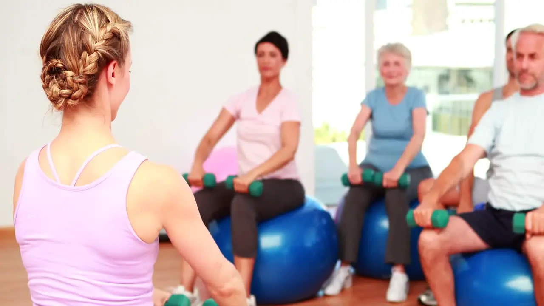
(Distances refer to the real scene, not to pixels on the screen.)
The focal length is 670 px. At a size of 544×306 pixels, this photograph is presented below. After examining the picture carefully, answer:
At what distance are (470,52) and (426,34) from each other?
43 centimetres

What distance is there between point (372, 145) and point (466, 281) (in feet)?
3.71

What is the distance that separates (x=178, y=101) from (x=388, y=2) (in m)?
1.82

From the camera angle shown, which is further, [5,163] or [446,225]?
[5,163]

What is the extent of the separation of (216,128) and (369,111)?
0.77 metres

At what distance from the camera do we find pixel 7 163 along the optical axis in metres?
3.89

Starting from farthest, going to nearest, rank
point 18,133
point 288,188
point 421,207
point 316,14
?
point 316,14, point 18,133, point 288,188, point 421,207

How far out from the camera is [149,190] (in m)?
0.97

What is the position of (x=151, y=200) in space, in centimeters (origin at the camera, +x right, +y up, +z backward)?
(-18, -7, -98)

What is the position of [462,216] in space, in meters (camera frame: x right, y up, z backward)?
(0.68, -0.22, -2.37)

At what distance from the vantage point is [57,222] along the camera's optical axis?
1.00 meters

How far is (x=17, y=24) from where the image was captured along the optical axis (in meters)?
3.81

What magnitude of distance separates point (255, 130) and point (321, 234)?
0.53 meters

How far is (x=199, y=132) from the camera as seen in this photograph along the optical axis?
13.6 ft

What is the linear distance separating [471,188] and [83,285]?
83.3 inches

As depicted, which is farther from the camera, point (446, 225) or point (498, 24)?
point (498, 24)

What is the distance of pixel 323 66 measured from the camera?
4746 mm

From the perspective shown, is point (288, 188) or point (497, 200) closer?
point (497, 200)

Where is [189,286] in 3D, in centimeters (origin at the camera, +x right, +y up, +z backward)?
(-34, -55, -276)

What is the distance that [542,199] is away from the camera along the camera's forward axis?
7.51ft

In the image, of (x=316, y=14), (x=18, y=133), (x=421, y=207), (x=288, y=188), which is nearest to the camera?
(x=421, y=207)

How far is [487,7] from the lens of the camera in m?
5.16

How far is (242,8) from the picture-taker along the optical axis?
4.22m
